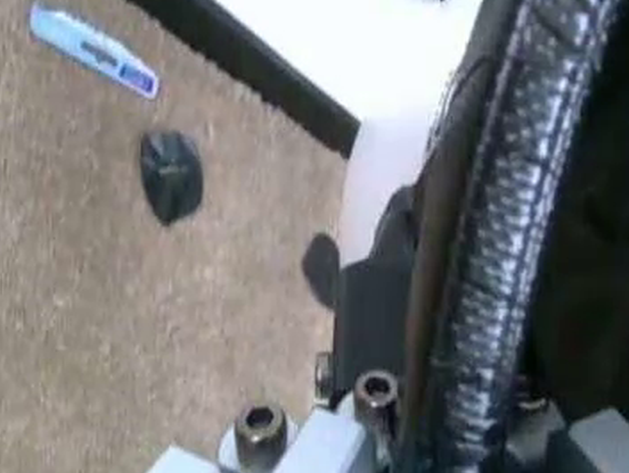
1. From the spot at pixel column 325, row 84, how far is the spot at pixel column 143, row 341? Give it in cm.
27.1
2. What depth would a depth sensor at the camera report for the spot at pixel column 18, row 140? Give it in cm.
44.2
3. In the actual world, the spot at pixel column 18, row 140 is how far from the spot at pixel column 321, row 325? Give it in cm.
31.5
4. Distance from camera: which is greater, the spot at pixel column 130, row 43 or the spot at pixel column 309, row 331?
spot at pixel column 309, row 331
